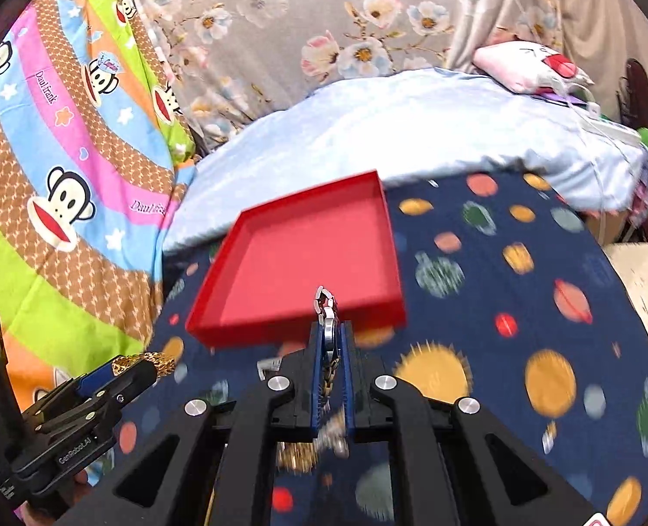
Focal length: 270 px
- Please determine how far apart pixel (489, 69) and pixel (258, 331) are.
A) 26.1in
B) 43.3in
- B)
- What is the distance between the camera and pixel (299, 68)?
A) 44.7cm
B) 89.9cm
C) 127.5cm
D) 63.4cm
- B)
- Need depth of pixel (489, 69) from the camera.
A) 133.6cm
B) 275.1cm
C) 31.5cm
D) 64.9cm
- D)
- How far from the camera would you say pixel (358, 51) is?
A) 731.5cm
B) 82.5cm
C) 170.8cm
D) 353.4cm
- B)
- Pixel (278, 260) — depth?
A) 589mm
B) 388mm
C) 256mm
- B)
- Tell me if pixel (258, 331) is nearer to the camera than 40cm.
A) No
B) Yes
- B)
